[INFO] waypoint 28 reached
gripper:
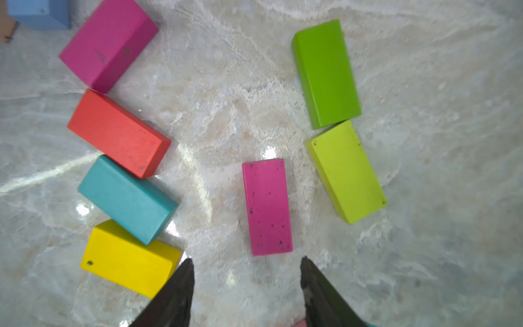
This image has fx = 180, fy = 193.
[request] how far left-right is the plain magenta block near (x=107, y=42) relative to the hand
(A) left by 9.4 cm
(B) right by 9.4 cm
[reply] A
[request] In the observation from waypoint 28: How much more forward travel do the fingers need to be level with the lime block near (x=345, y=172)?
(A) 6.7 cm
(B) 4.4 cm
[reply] B
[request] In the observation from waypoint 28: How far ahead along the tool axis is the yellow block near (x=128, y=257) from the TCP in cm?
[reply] 2.2 cm
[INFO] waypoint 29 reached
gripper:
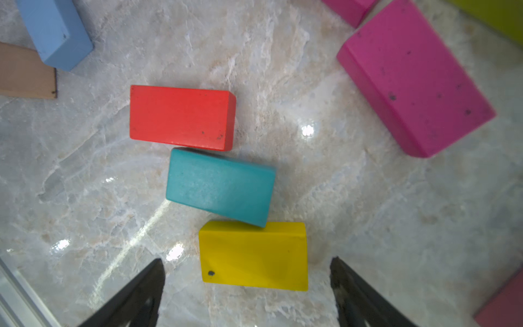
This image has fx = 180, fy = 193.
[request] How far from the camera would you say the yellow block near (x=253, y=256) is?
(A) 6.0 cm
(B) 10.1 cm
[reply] B
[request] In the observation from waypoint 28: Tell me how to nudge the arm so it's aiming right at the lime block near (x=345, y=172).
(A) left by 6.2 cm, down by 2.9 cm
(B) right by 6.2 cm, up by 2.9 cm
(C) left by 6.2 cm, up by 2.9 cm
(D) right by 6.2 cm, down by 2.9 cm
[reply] B
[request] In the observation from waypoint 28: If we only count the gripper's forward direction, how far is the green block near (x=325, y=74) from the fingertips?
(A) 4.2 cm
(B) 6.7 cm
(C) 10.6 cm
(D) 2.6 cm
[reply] B
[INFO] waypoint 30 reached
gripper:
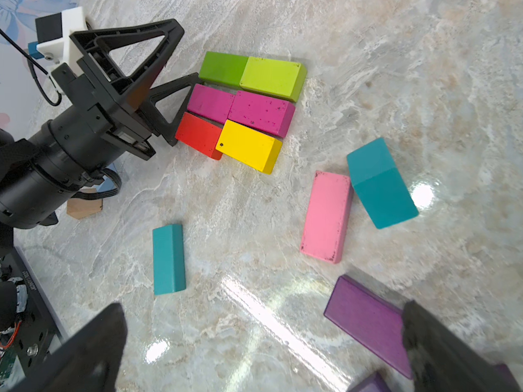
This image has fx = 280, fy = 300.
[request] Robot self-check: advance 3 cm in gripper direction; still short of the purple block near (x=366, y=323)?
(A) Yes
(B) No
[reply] A
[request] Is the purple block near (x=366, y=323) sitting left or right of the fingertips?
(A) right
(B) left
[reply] A
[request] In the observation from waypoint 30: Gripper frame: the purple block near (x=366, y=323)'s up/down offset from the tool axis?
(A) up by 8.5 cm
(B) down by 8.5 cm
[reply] B
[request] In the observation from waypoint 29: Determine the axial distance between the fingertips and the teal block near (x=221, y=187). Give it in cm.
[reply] 2.3 cm
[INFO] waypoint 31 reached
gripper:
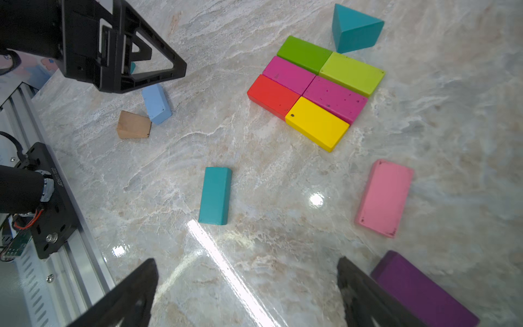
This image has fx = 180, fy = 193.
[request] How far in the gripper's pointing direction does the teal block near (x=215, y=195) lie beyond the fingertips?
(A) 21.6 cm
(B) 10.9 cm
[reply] B
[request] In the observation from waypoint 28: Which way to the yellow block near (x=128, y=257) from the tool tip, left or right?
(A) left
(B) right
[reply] A
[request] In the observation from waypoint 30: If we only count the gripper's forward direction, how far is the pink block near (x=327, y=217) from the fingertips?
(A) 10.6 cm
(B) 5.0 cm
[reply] A
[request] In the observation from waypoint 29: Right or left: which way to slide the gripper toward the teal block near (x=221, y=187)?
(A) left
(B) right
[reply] A
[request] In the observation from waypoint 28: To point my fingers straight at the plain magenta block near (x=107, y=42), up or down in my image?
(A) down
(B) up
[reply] B
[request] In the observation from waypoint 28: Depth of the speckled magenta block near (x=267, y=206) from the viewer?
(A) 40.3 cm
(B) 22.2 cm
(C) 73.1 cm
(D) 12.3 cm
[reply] D
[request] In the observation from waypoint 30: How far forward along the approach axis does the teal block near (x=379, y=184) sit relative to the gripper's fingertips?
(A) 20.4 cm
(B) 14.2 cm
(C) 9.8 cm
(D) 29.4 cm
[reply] C
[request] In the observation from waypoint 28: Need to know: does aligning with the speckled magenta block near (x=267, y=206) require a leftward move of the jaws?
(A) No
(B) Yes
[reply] A
